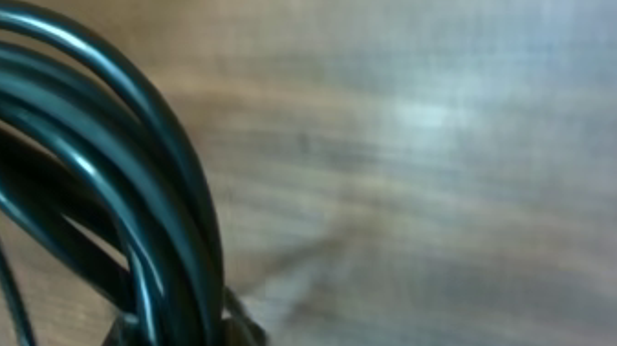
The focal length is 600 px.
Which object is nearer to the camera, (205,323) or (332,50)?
(205,323)

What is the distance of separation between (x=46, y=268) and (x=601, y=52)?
0.199 metres

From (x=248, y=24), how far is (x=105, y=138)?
0.129 m

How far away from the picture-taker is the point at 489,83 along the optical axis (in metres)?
0.181

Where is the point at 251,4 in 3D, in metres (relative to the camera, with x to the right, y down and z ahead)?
(-0.019, -0.057, 0.198)

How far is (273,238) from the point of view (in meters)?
0.199

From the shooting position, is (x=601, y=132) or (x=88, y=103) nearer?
(x=88, y=103)

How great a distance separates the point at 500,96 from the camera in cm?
18.0

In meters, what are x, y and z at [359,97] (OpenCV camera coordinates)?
(0.015, -0.024, 0.190)

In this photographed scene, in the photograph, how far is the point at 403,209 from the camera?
0.188m

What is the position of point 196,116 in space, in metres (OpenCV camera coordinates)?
(-0.039, -0.020, 0.204)

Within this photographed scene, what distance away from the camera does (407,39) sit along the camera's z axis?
7.33 inches

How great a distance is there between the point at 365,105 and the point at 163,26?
0.254 ft

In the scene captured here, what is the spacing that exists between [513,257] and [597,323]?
1.01 inches

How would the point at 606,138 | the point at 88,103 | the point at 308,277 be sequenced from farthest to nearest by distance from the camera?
the point at 308,277
the point at 606,138
the point at 88,103

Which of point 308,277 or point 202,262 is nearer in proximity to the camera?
point 202,262

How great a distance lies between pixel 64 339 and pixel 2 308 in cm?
3.2

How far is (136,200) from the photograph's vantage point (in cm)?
8.0

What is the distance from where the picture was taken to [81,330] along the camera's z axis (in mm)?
219

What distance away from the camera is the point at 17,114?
78 millimetres

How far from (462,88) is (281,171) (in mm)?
60

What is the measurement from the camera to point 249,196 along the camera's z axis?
0.200 m

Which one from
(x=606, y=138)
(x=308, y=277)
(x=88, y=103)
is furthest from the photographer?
(x=308, y=277)
